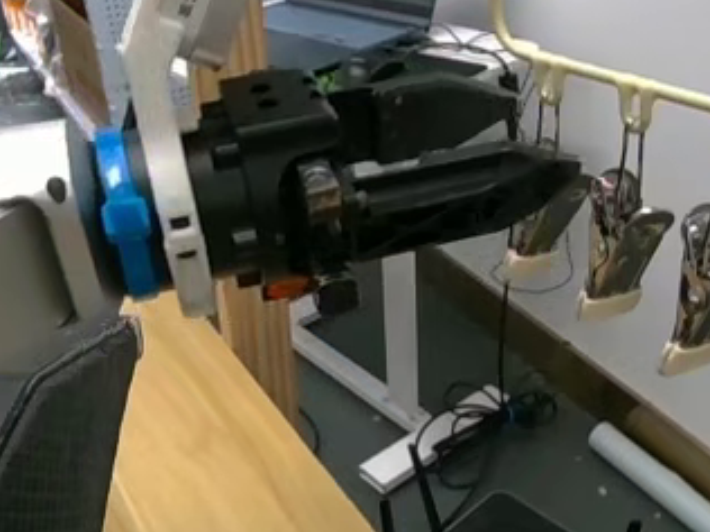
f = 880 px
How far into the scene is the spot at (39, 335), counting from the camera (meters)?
0.243 m
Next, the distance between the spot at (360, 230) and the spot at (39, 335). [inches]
3.7 in
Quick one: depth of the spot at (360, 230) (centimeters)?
24.5 cm
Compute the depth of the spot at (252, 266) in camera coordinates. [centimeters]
24.8 cm
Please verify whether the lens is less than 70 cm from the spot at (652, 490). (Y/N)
N
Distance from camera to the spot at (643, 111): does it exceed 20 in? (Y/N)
N
